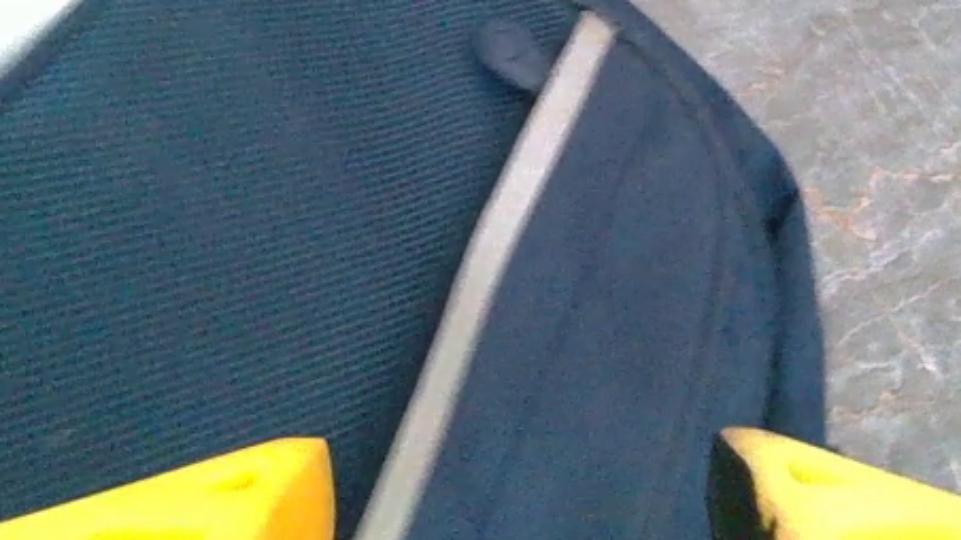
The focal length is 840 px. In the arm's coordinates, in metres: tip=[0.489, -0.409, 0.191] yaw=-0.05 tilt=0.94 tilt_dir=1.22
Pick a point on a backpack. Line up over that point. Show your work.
Backpack: at (239, 139)
Spot straight below the gripper: (357, 509)
Offset right in the image ≈ -0.031 m
Offset up in the image ≈ 0.074 m
Image right, in the arm's axes = (cos(yaw), sin(yaw)) = (cos(-0.05), sin(-0.05)) = (0.999, -0.050)
Image up, in the arm's axes = (-sin(yaw), cos(yaw)) = (0.050, 0.999)
Move = offset right × image right + offset up × image up = -0.031 × (0.999, -0.050) + 0.074 × (0.050, 0.999) = (-0.027, 0.075) m
Goal = tip + move = (0.489, -0.409) + (-0.027, 0.075) = (0.462, -0.334) m
Distance to move = √((-0.027)² + 0.075²) = 0.080 m
Lined up already (within 0.02 m)? 0.080 ≥ 0.02, so no
